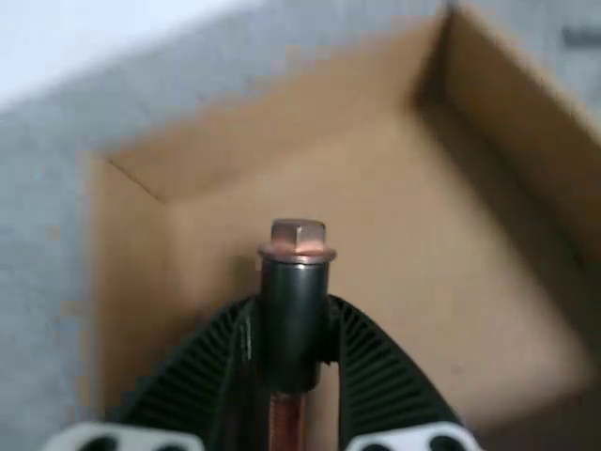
Is it the spot at pixel (60, 23) or the black sleeve at (293, 283) that's closer to the camera?
A) the spot at pixel (60, 23)
B) the black sleeve at (293, 283)
Answer: B)
how far away is the inserted bolt at (298, 240) from the camera in this shot
A) 4.3 inches
B) 12.1 inches
C) 20.4 inches
D) 7.2 inches
Answer: A)
the spot at pixel (164, 116) or the spot at pixel (155, 192) nearer to camera
A) the spot at pixel (164, 116)
B) the spot at pixel (155, 192)
Answer: B)
What's the camera depth reading for the spot at pixel (520, 319)?
A) 3.1 inches
B) 5.7 inches
Answer: B)
